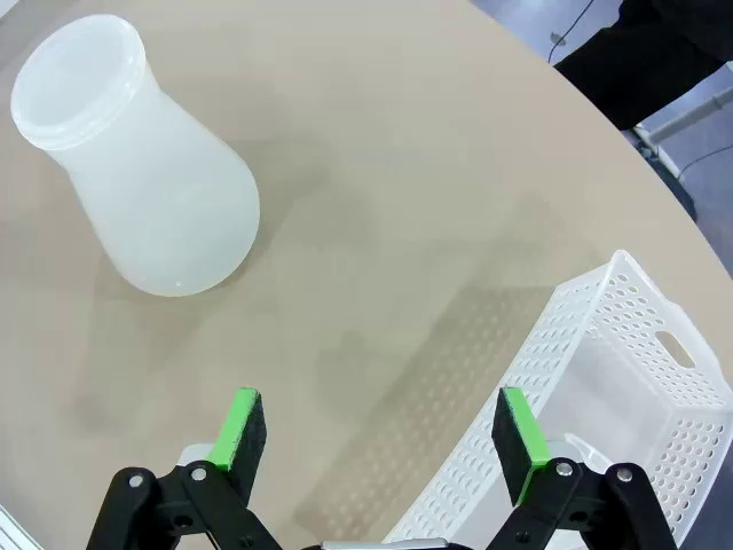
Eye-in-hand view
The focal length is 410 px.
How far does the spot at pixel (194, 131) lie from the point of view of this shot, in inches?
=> around 6.3 in
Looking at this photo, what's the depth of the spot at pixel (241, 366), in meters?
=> around 0.247 m
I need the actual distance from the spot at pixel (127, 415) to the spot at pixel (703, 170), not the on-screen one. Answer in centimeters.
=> around 235.6 cm
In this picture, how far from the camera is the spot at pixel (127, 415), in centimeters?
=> around 22.8 cm
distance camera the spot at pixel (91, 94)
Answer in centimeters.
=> around 9.2 cm
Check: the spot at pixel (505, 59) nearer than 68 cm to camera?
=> yes
